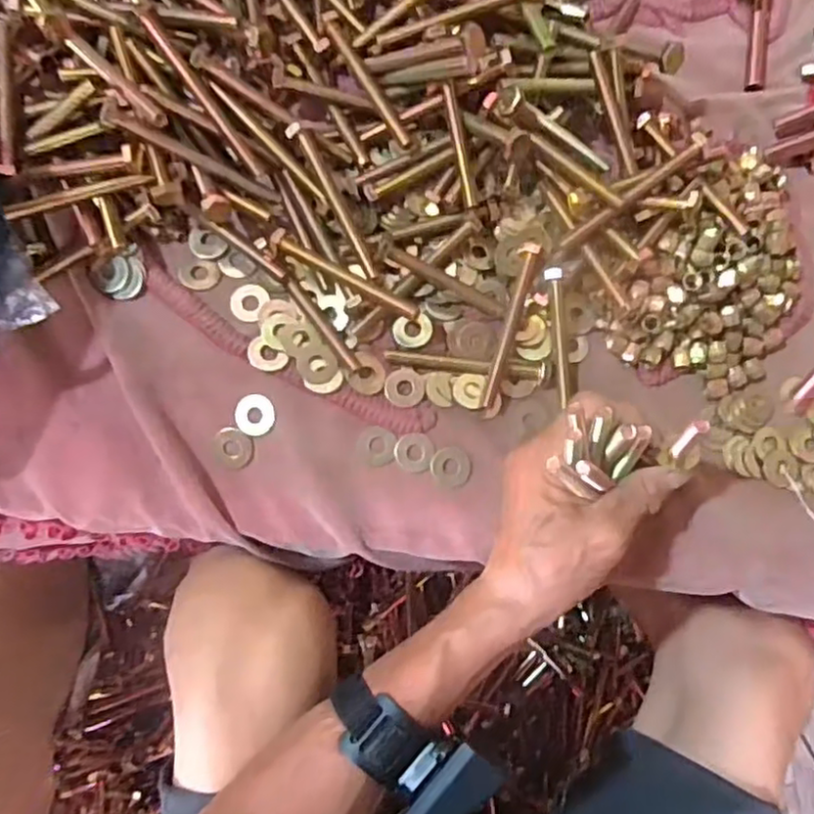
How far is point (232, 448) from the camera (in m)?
0.423
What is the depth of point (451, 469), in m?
0.428
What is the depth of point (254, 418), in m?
0.421
